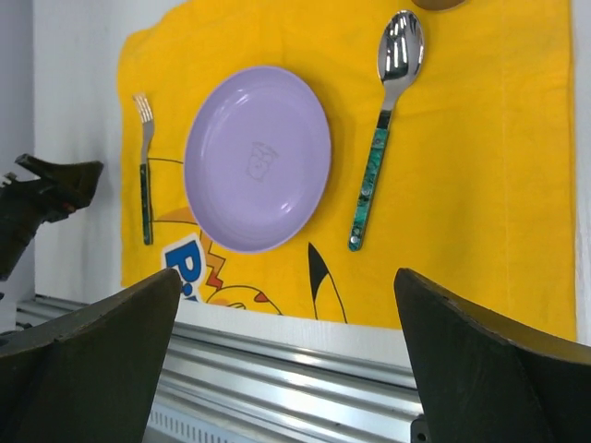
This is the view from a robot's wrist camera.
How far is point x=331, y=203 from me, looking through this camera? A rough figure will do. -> It's 36 centimetres away.
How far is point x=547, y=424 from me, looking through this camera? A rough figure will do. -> It's 6 centimetres away.
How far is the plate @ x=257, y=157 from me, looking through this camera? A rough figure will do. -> It's 41 centimetres away.
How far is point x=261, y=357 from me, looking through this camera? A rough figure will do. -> It's 41 centimetres away.
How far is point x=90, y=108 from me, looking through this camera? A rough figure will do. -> It's 60 centimetres away.
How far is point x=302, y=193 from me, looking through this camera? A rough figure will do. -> It's 37 centimetres away.
